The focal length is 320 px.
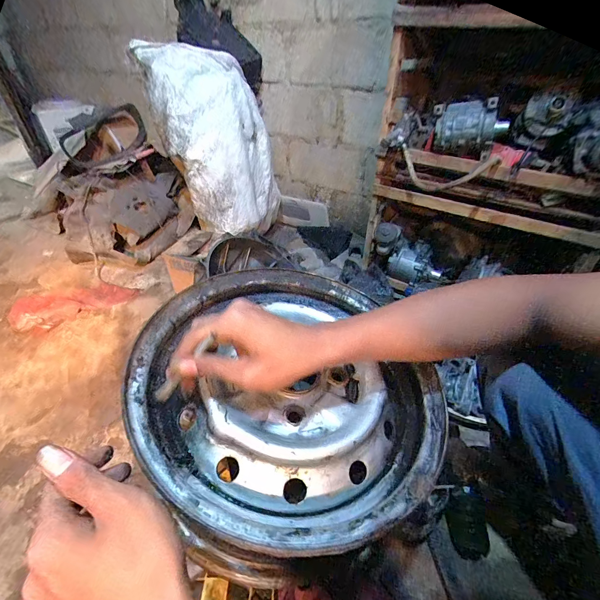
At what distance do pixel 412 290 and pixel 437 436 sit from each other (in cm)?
82.7

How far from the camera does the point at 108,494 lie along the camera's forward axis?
199 millimetres

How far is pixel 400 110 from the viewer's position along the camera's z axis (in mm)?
883

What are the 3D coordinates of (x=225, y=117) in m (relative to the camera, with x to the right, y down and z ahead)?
(-0.246, -0.608, 1.060)

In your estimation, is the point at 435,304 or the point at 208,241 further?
the point at 208,241

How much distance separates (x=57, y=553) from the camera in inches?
7.14

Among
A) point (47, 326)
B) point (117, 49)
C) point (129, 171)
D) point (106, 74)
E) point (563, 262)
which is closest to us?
point (563, 262)

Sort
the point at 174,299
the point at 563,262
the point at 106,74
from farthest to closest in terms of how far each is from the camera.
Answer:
the point at 106,74 → the point at 563,262 → the point at 174,299

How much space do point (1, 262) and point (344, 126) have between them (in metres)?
1.542

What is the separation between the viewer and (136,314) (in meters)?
1.165

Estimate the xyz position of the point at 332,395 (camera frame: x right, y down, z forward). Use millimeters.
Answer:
(39, 113, 379)

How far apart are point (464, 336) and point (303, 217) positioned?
4.243 ft

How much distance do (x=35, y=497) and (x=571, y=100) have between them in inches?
58.45

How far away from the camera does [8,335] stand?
1.059m

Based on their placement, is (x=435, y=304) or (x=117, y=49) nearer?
(x=435, y=304)

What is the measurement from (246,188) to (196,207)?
21.1 cm

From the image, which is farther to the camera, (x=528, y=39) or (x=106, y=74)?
(x=106, y=74)

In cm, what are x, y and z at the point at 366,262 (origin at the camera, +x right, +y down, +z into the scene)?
(22.8, -12.7, 109.3)

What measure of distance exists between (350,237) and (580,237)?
810mm

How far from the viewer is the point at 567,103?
2.313 feet

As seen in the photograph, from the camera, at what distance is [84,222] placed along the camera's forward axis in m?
1.298

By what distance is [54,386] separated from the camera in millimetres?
923

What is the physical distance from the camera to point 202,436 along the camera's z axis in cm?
31.5
